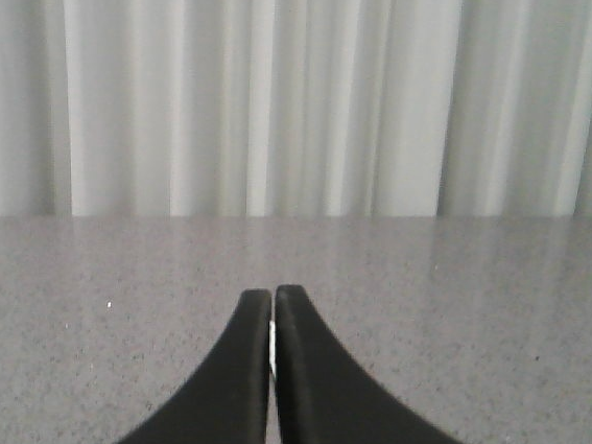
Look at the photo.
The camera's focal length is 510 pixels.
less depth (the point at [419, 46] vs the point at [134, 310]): point at [134, 310]
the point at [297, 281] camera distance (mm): 579
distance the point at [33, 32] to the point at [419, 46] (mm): 560
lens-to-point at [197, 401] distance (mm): 74
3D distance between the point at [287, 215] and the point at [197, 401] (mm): 763
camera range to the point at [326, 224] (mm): 777
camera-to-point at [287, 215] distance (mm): 836
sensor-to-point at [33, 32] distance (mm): 704
